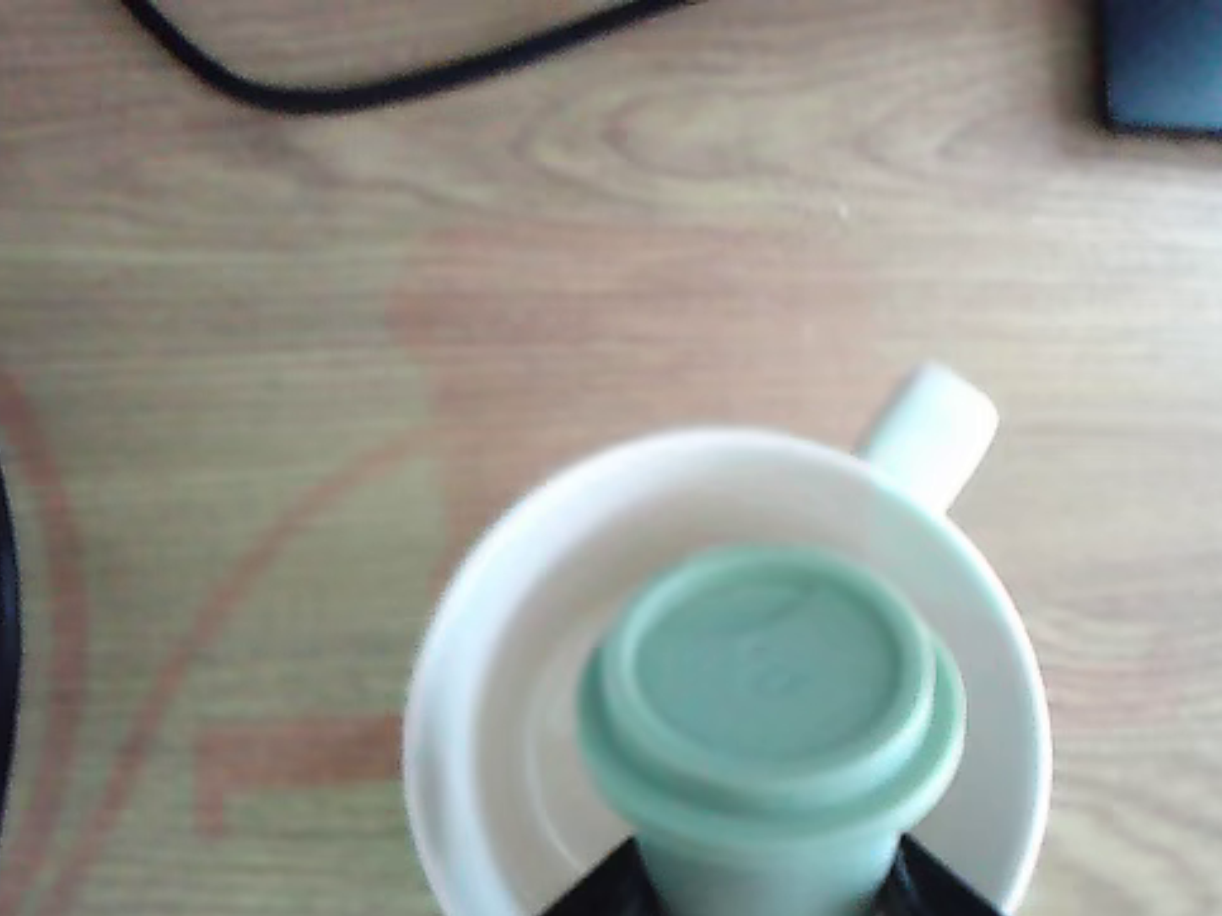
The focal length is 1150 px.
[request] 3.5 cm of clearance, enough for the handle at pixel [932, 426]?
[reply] Yes
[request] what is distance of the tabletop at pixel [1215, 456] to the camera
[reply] Roughly 24.5 cm
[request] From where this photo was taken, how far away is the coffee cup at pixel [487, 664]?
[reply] Roughly 16.4 cm
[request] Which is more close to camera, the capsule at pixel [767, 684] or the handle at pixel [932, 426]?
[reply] The capsule
